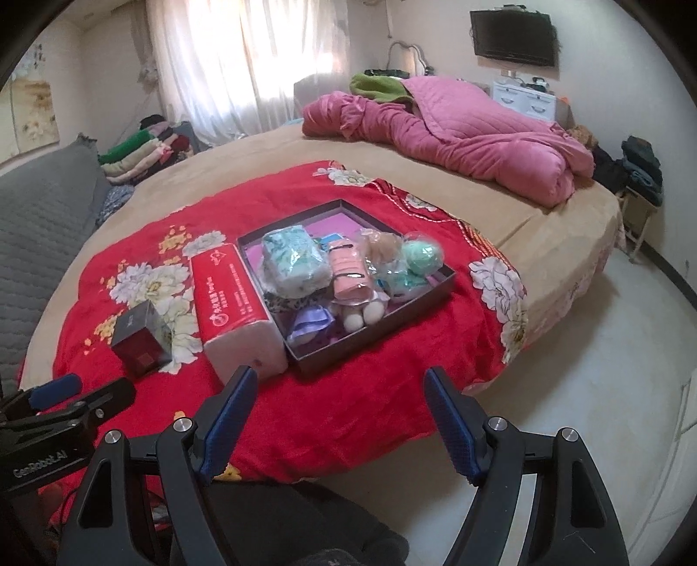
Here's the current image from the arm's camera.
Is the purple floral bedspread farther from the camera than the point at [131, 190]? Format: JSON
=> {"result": null}
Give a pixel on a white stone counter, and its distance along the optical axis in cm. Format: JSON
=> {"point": null, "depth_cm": null}
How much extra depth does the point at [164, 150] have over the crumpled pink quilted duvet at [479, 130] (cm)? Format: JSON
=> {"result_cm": 79.3}
